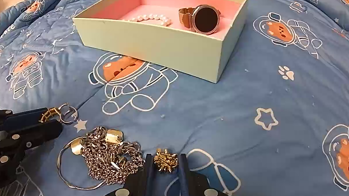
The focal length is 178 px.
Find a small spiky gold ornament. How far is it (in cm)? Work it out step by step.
Location: (165, 159)
Edge pixels: (164, 172), (167, 150)
Size in the image = √((167 − 164)² + (172 − 150)²) = 22 px
Physical size ≈ 1.5 cm
Distance = focal length × physical size ÷ size in the image = 178 × 1.5 ÷ 22 = 12.1 cm
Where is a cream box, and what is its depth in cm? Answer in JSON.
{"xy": [153, 42], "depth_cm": 16.0}
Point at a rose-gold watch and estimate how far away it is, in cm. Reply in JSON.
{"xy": [204, 19], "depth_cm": 19.6}
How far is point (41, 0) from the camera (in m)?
0.356
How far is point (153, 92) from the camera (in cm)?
15.9
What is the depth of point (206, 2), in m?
0.231
